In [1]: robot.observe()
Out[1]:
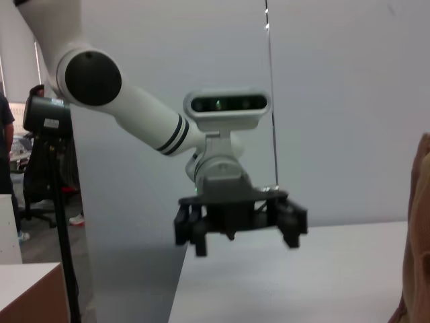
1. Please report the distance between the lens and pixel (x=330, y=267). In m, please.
Depth: 0.647m.
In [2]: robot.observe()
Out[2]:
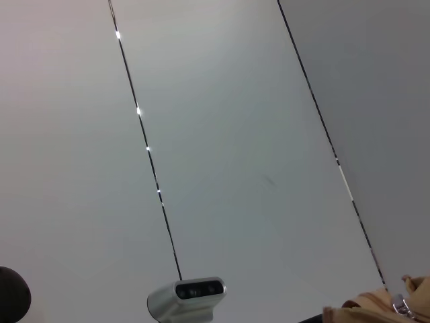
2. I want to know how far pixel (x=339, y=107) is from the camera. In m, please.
That's 0.854m.
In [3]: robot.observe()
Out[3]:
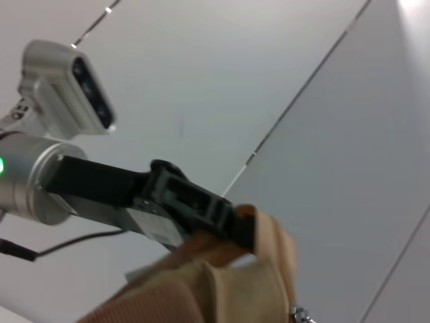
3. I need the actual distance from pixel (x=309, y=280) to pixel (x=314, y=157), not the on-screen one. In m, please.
Somewhere around 0.231m.
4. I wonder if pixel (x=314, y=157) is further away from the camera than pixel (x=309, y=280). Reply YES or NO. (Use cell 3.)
YES
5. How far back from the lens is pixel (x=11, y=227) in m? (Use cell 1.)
Looks like 2.349m.
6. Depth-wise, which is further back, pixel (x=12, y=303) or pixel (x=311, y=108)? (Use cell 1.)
Farther: pixel (x=12, y=303)
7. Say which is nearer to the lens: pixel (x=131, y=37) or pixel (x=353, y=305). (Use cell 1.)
Pixel (x=353, y=305) is the nearer one.
